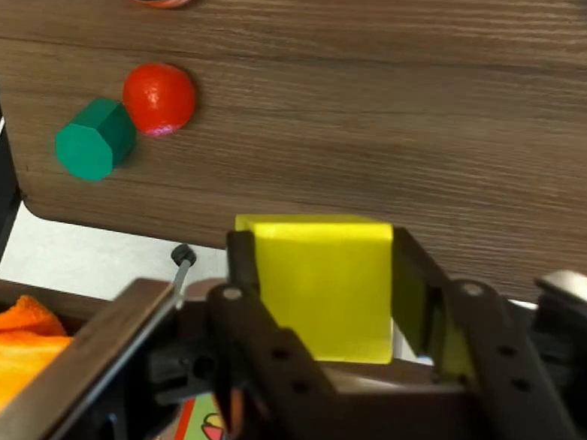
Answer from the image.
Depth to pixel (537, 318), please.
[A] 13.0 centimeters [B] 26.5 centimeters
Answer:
A
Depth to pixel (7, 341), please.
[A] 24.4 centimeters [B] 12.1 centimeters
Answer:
A
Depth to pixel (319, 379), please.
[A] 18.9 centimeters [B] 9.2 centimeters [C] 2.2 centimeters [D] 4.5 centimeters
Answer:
B
